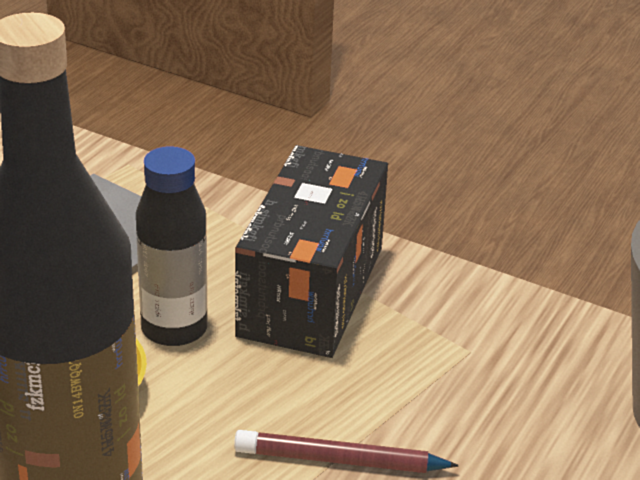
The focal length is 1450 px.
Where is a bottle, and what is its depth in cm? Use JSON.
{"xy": [171, 250], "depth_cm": 86.3}
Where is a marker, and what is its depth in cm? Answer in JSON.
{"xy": [339, 452], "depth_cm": 82.1}
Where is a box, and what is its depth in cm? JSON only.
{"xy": [310, 251], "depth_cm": 87.2}
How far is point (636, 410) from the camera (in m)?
0.860
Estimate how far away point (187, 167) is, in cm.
84.5
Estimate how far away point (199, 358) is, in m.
0.898
